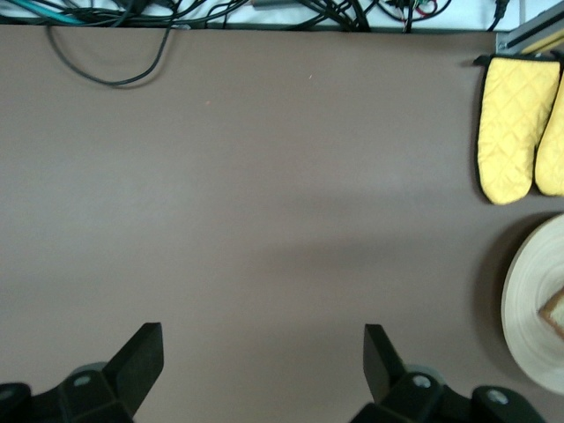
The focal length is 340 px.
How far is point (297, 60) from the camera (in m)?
0.501
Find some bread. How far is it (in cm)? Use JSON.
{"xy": [551, 312], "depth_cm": 54.9}
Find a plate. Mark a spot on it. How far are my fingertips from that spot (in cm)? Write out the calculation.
Where the fingertips would meet: pixel (263, 344), depth: about 16.4 cm
Plate: pixel (535, 275), depth: about 54.7 cm
Forward = object depth - fingertip depth = 54.7 - 16.4 = 38.3 cm
Right of the fingertips: about 41.5 cm
Down from the fingertips: about 3.5 cm
Straight-line distance = sqrt(forward^2 + right^2 + down^2) = sqrt(38.3^2 + 41.5^2 + 3.5^2) = 56.6 cm
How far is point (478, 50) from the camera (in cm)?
54.0
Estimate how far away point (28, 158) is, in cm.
45.4
